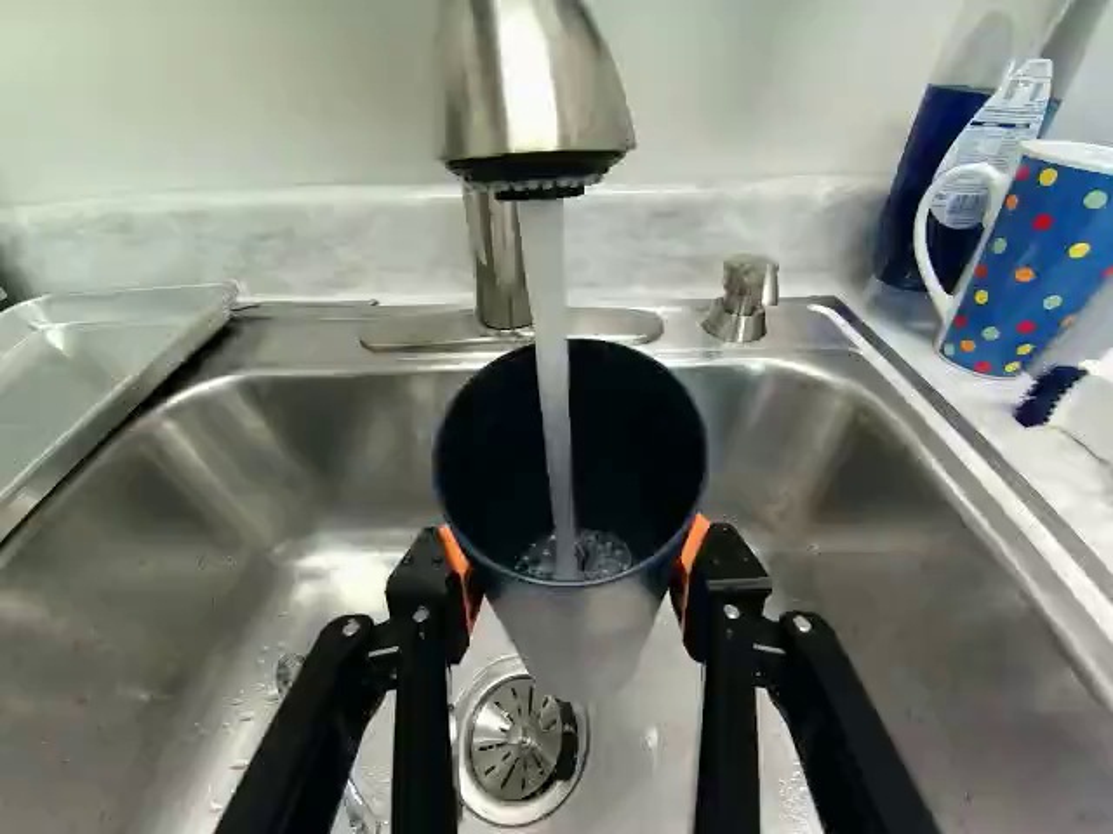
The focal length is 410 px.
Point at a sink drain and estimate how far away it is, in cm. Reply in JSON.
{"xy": [517, 739], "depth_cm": 32.3}
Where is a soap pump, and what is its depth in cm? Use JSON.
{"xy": [746, 296], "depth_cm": 31.6}
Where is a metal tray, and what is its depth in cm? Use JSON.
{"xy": [105, 365], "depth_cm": 30.6}
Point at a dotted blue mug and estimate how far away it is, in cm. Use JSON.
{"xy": [1039, 261], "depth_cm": 23.6}
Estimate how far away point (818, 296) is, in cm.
37.2
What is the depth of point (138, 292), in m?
0.371
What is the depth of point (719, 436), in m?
0.342
